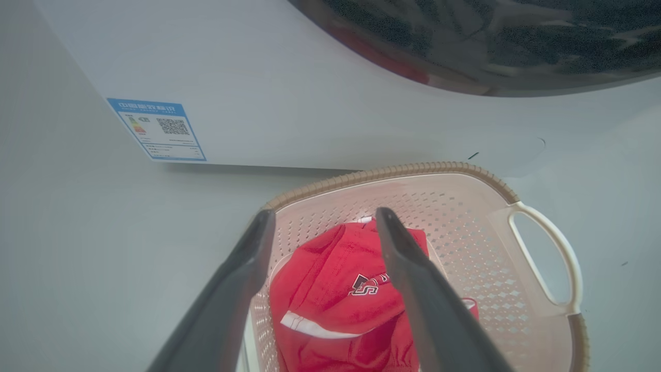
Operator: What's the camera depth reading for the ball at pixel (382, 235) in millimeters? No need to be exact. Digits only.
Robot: No ball visible.
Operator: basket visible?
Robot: Yes.
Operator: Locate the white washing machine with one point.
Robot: (310, 104)
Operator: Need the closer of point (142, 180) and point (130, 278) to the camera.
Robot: point (130, 278)
